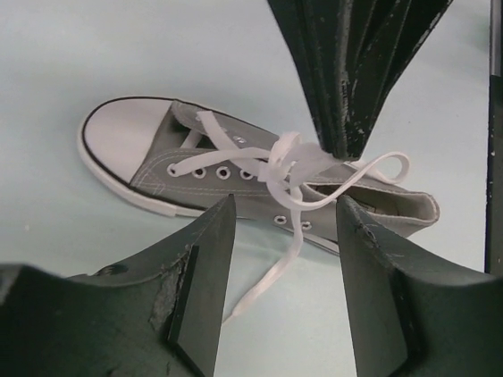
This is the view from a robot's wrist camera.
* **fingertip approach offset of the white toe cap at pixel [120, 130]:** 90mm
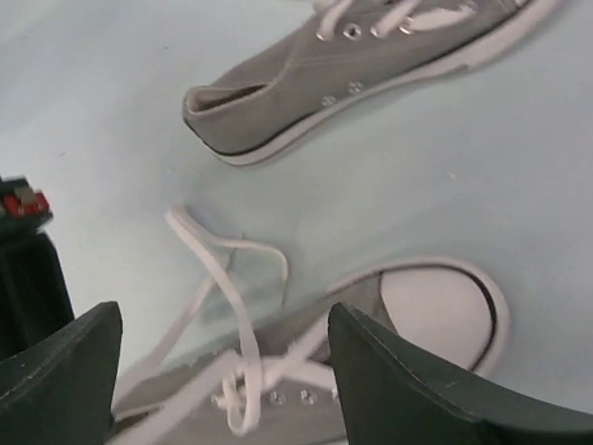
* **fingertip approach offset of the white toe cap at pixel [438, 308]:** 63mm
